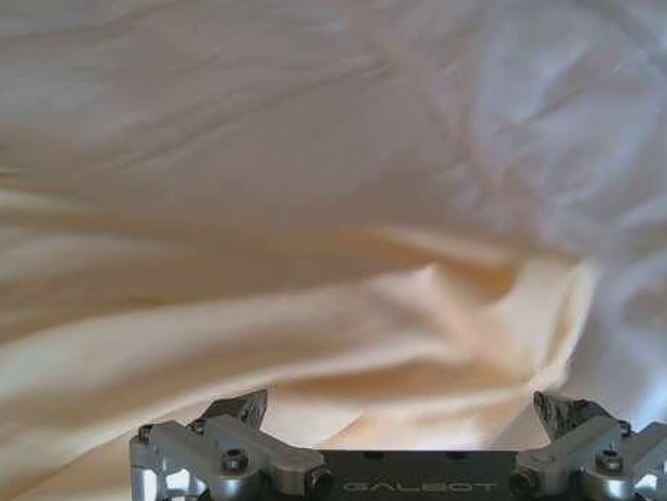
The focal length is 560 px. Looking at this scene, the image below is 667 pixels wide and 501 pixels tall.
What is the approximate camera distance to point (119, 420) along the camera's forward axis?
270 mm

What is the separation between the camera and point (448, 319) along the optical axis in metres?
0.286

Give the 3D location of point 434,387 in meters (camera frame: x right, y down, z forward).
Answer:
(0.049, 0.067, 0.268)

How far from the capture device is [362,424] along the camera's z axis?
259 mm

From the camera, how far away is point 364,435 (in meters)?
0.260

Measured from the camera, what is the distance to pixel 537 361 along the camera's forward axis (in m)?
0.275

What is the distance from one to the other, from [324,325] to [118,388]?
0.103 meters

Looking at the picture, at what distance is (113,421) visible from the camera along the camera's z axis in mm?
270

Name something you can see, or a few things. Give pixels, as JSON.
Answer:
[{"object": "cream fabric", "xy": [209, 328]}]

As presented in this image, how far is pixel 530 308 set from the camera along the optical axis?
276 mm

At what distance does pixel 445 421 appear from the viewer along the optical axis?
266mm

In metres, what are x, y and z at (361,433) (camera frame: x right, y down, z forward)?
(0.013, 0.086, 0.259)

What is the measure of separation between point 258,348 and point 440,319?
3.66 inches
